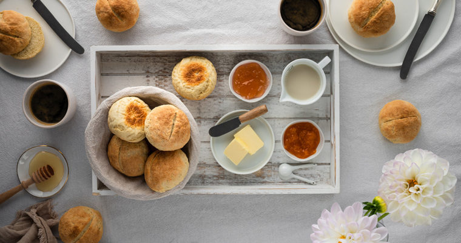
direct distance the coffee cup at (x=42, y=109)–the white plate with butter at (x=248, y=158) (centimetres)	38
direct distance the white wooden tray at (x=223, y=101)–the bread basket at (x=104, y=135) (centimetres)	22
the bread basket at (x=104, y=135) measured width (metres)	0.18
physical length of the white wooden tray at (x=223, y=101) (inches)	19
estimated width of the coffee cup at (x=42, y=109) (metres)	0.09
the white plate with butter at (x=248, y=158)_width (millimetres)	117
